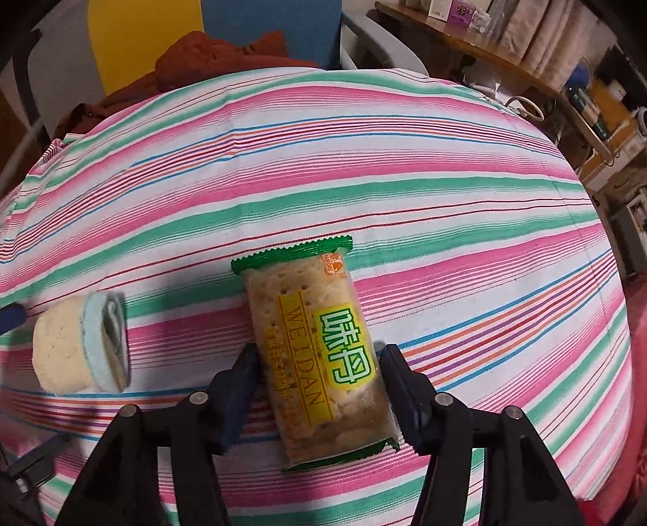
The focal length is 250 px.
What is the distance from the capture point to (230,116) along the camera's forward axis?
0.626 feet

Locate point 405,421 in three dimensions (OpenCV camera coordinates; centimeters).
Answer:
(2.9, 5.5, 7.4)

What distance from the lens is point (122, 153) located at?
178 mm

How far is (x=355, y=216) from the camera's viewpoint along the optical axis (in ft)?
0.515

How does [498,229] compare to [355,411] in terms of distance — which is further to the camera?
[498,229]

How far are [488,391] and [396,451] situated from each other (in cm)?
6.9

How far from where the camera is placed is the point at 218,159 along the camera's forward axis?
0.172m

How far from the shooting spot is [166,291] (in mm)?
130

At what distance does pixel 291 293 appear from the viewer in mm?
108

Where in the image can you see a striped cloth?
[403, 166]

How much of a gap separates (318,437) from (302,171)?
159 millimetres

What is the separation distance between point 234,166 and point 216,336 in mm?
120

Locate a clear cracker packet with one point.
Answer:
(321, 352)

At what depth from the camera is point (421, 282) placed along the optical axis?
0.142 meters

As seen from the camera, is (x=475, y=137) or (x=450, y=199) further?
(x=475, y=137)

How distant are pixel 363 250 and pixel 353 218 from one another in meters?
0.023

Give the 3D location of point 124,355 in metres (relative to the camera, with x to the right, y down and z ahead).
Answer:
(-0.121, 0.053, 0.111)

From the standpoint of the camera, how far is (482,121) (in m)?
0.225

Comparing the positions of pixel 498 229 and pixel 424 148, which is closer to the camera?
pixel 498 229
